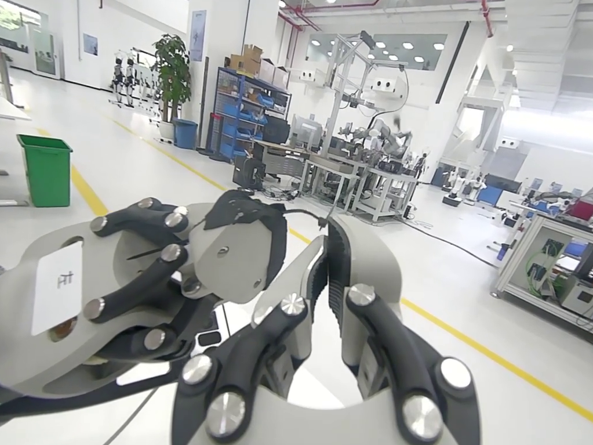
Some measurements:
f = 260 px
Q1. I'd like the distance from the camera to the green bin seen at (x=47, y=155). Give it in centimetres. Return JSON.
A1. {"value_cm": 178.2}

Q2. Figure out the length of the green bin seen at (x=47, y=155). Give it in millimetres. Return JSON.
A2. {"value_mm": 531}

